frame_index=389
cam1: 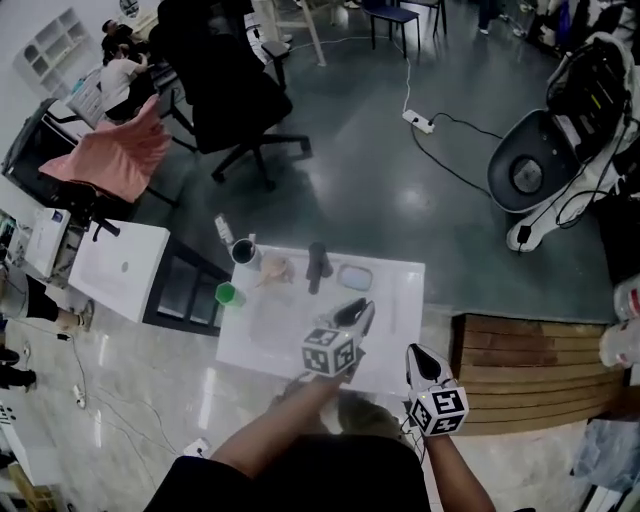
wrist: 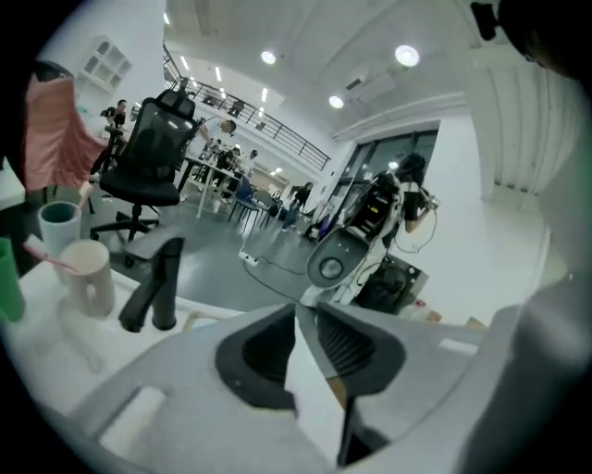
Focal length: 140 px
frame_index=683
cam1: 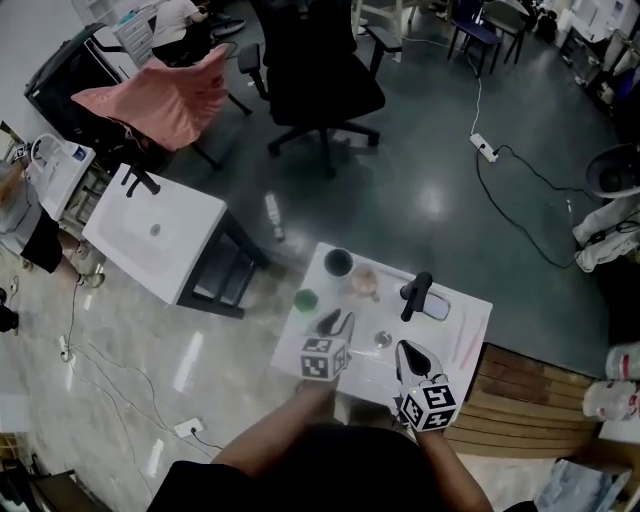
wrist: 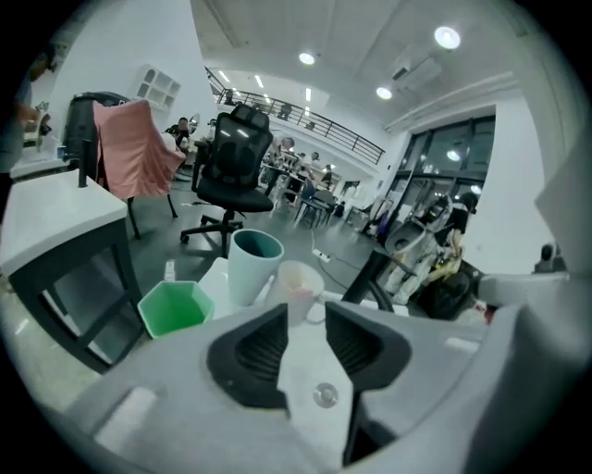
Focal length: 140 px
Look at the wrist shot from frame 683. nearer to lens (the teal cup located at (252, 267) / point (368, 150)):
the teal cup located at (252, 267)
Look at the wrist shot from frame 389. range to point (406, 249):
217.7 cm
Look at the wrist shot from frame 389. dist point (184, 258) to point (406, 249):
308.7 cm
